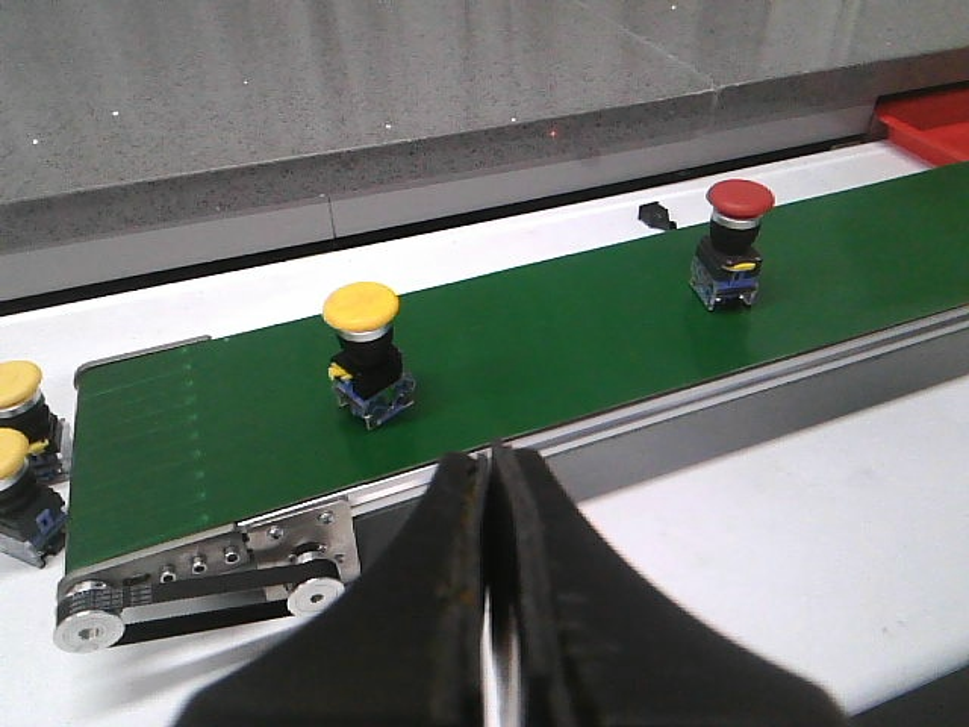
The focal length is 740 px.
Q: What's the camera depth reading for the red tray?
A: 0.826m.
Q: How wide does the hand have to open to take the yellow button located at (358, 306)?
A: 0.037m.
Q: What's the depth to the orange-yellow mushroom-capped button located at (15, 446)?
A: 0.393m.
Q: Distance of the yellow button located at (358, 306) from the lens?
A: 0.373m.
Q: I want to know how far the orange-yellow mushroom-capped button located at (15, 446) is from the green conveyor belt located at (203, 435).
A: 0.094m.
